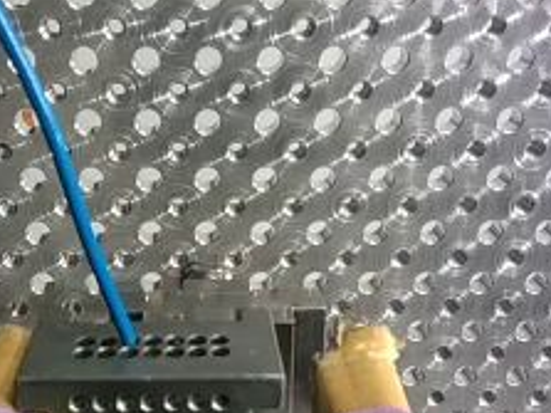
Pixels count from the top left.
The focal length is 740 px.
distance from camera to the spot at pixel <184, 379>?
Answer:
~132 mm.
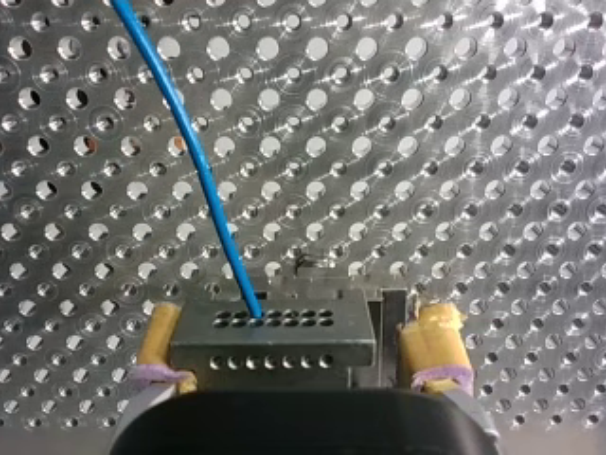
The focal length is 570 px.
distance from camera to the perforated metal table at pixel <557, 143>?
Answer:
~266 mm.
